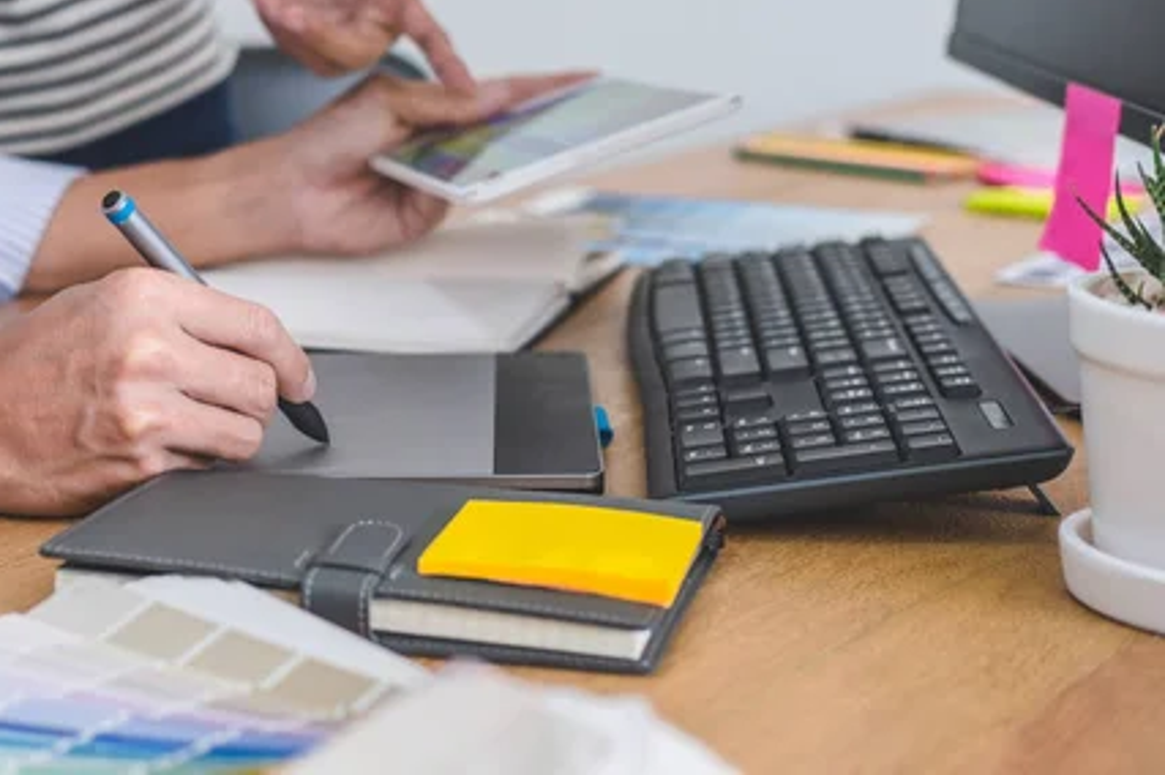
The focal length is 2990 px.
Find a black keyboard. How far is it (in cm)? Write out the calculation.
Position in the image: (828, 383)
Endpoints: (631, 356), (1051, 421)
Size in pixels = √((1051 - 631)² + (421 - 356)²) = 425 px
Physical size ≈ 16.5 cm
Depth = focal length · physical size / size in pixels = 2990 · 16.5 / 425 = 116.1 cm
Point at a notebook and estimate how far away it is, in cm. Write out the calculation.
Position in the image: (386, 566)
Endpoints: (53, 538), (680, 609)
Size in pixels = √((680 - 53)² + (609 - 538)²) = 631 px
Physical size ≈ 21.8 cm
Depth = focal length · physical size / size in pixels = 2990 · 21.8 / 631 = 103.3 cm
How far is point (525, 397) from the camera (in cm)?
121.1
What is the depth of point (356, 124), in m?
1.493
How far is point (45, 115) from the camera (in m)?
1.713
